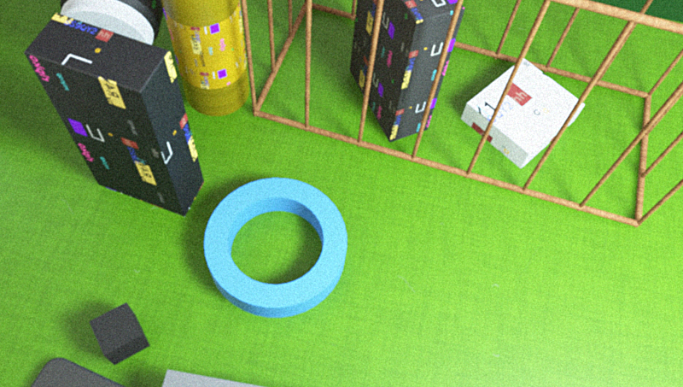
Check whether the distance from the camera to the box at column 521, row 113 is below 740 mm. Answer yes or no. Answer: yes
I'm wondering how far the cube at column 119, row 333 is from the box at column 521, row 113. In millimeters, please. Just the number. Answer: 384
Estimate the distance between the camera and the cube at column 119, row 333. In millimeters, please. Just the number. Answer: 444
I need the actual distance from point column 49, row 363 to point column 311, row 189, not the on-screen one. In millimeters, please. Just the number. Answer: 235
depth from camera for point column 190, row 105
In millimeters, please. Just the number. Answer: 577
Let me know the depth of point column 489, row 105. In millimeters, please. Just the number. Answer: 567
